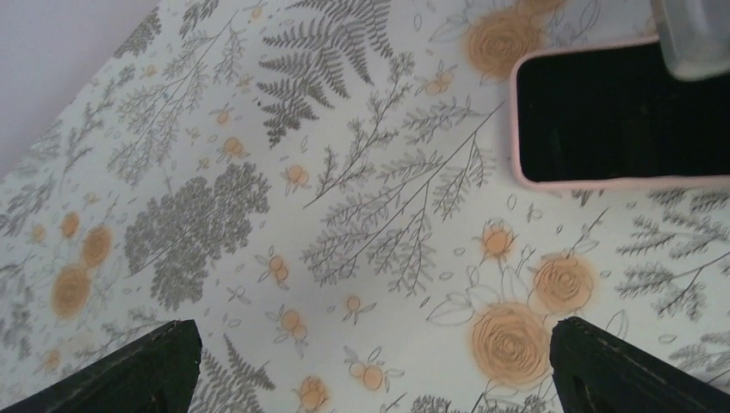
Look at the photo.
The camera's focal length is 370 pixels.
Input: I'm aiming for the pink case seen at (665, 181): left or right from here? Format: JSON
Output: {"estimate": "right"}
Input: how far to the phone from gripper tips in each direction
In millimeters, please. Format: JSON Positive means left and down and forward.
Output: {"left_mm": -129, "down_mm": -28, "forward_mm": 121}
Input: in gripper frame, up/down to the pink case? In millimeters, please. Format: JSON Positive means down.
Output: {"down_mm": -5}
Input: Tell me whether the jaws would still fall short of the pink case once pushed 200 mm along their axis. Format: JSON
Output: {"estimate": false}
